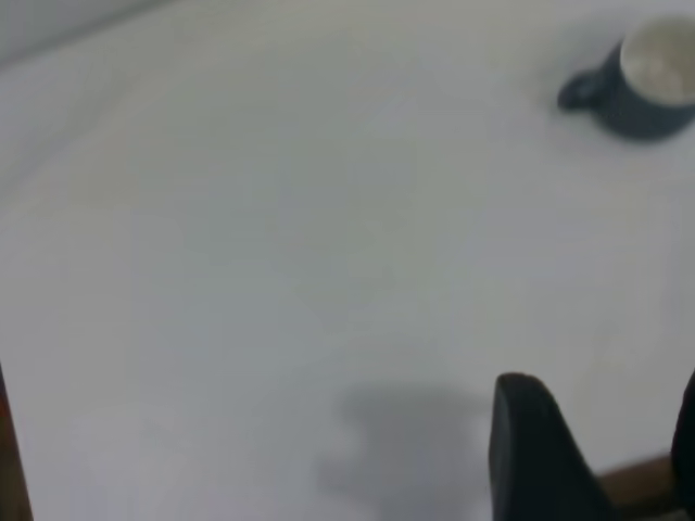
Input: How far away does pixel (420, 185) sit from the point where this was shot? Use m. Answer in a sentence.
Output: Looking through the camera, pixel (420, 185) is about 0.610 m away.
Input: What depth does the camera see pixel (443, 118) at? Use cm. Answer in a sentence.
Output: Pixel (443, 118) is at a depth of 61.9 cm.
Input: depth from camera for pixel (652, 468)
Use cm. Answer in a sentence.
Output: Relative to the camera, pixel (652, 468) sits at a depth of 54.0 cm.
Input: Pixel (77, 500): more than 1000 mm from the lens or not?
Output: No
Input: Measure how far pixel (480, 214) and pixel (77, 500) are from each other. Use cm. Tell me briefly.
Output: Straight-line distance, pixel (480, 214) to pixel (77, 500): 43.7 cm.
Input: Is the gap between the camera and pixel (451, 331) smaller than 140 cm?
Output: Yes
